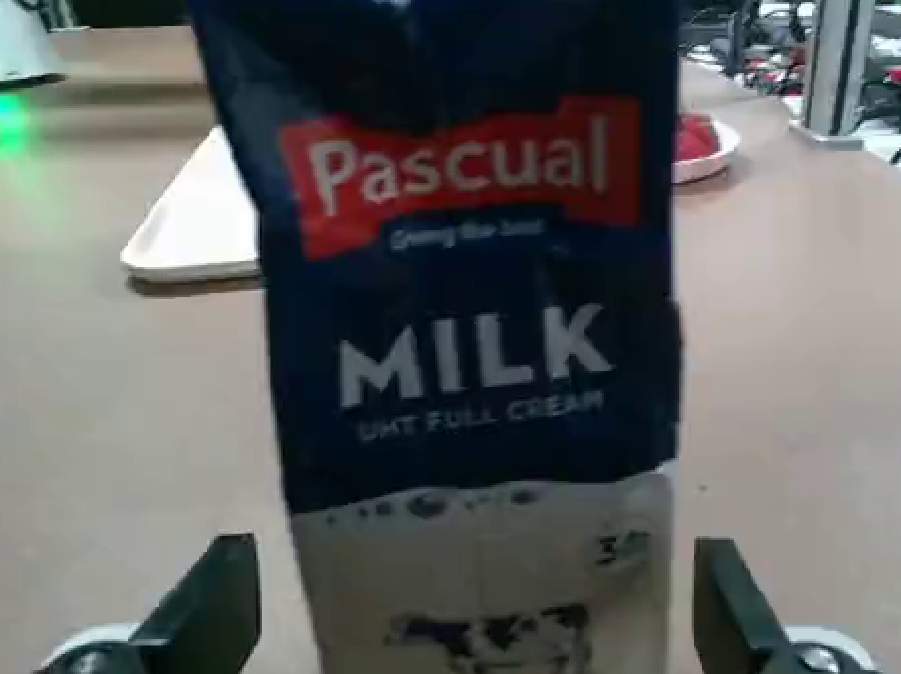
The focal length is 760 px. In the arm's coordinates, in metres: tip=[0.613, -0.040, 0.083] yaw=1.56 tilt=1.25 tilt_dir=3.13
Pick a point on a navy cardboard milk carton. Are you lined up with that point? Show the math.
Navy cardboard milk carton: pixel (461, 299)
Going straight down, the gripper lands at: (482, 546)
Gap right in the picture ≈ 0.000 m
Gap up in the picture ≈ -0.012 m, after correcting for the viewing angle (in raw pixels, the point is above the landing spot)
Picture right, in the arm's axes = (cos(yaw), sin(yaw)) = (cos(1.56), sin(1.56)) = (0.011, 1.000)
Picture up, in the arm's axes = (-sin(yaw), cos(yaw)) = (-1.000, 0.011)
Move = gap right · picture right + gap up · picture up = 0.000 · (0.011, 1.000) + (-0.012) · (-1.000, 0.011) = (0.012, 0.000) m
Goal = tip + move = (0.613, -0.040) + (0.012, 0.000) = (0.625, -0.040) m
Length of the move = √(0.012² + 0.000²) = 0.012 m
Lined up (within 0.02 m)? 0.012 < 0.02, so yes
